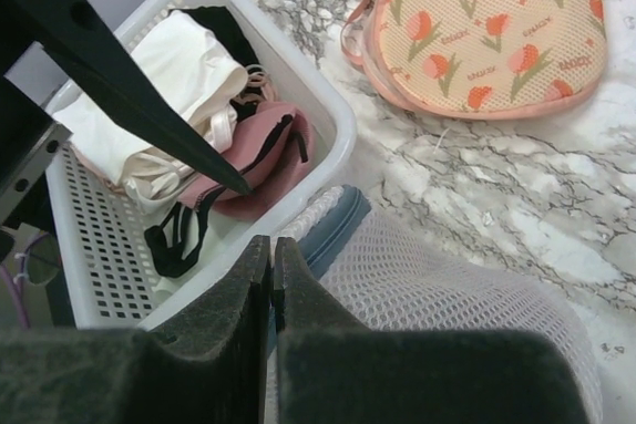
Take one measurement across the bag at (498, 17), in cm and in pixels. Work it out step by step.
Physical span: about 22.7 cm
Edge pixels: (349, 17), (602, 17)
Span in the image = 602 - 349 = 253 px
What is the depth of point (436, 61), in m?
0.400
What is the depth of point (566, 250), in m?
0.313
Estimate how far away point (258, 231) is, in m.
0.315
